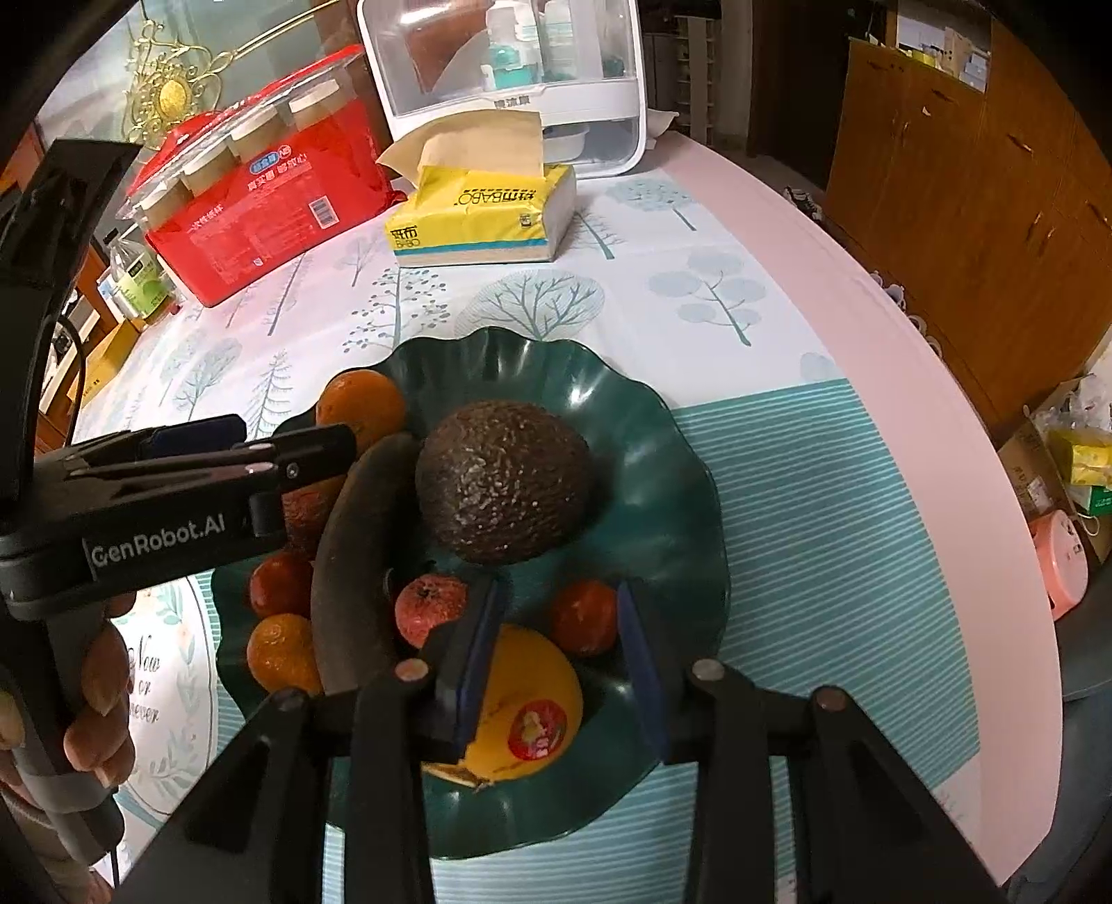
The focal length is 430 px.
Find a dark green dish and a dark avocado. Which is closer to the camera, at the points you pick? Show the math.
Dark green dish: at (654, 526), depth ≈ 16.3 cm
Dark avocado: at (504, 475), depth ≈ 13.1 cm
Comparison: 13.1 < 16.3
Answer: dark avocado
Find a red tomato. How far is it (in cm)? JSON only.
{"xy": [584, 610], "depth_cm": 14.1}
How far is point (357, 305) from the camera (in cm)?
29.5
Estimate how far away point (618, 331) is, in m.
0.24
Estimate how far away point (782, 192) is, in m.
1.72
